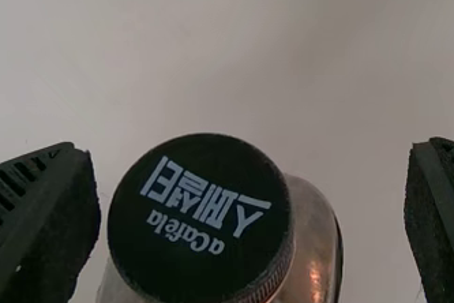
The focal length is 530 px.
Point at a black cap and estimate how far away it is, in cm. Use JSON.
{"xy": [201, 232], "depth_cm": 10.6}
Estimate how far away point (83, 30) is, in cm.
34.2
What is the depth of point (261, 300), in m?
0.11
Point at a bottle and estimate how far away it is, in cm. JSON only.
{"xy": [220, 290], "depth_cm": 10.1}
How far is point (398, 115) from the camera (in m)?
0.31
